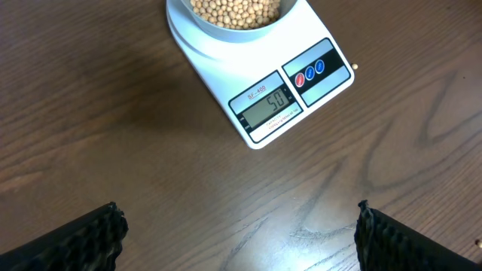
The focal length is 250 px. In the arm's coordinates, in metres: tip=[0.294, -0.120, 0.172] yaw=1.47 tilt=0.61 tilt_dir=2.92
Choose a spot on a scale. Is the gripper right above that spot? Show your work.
Scale: at (273, 76)
Going straight down, the gripper lands at: (228, 190)
Offset right in the image ~ 0.046 m
Offset up in the image ~ 0.125 m
Image right, in the arm's axes = (cos(yaw), sin(yaw)) = (cos(1.47), sin(1.47)) = (0.101, 0.995)
Image up, in the arm's axes = (-sin(yaw), cos(yaw)) = (-0.995, 0.101)
Move = offset right * image right + offset up * image up = 0.046 * (0.101, 0.995) + 0.125 * (-0.995, 0.101) = (-0.120, 0.058) m
New position = tip + move = (0.294, -0.120) + (-0.120, 0.058) = (0.174, -0.062) m
Length of the move = sqrt((-0.120)**2 + 0.058**2) = 0.133 m
Lined up (within 0.02 m)? 0.133 >= 0.02, so no
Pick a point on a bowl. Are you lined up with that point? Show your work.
Bowl: at (228, 35)
Going straight down, the gripper lands at: (228, 190)
Offset right in the image ~ -0.005 m
Offset up in the image ~ 0.140 m
Image right, in the arm's axes = (cos(yaw), sin(yaw)) = (cos(1.47), sin(1.47)) = (0.101, 0.995)
Image up, in the arm's axes = (-sin(yaw), cos(yaw)) = (-0.995, 0.101)
Move = offset right * image right + offset up * image up = -0.005 * (0.101, 0.995) + 0.140 * (-0.995, 0.101) = (-0.140, 0.009) m
New position = tip + move = (0.294, -0.120) + (-0.140, 0.009) = (0.154, -0.111) m
Length of the move = sqrt((-0.140)**2 + 0.009**2) = 0.140 m
Lined up (within 0.02 m)? 0.140 >= 0.02, so no
